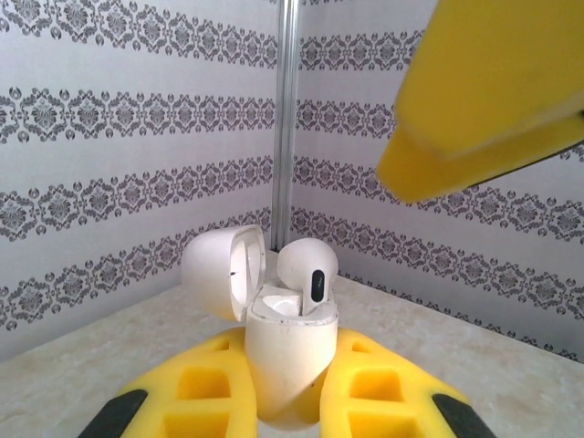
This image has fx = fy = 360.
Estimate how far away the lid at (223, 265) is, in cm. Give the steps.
Real size: about 2.0 cm
Opposite edges: (223, 229), (223, 317)
Size in pixels = 317 - 229 = 88 px
Depth = focal length * real size / size in pixels = 360 * 2.0 / 88 = 8.2 cm
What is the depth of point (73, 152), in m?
0.539
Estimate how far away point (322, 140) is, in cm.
84.8
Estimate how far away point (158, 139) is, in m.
0.646
